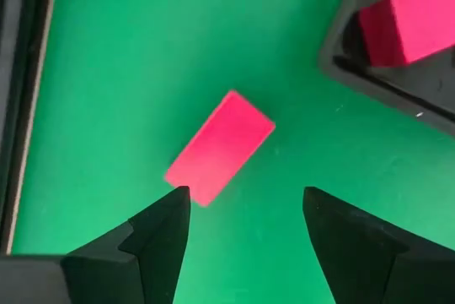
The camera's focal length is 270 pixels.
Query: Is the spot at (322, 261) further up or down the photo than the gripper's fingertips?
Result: Down.
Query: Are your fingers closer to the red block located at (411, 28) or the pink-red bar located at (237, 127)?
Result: The pink-red bar.
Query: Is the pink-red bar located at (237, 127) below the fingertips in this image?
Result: No.
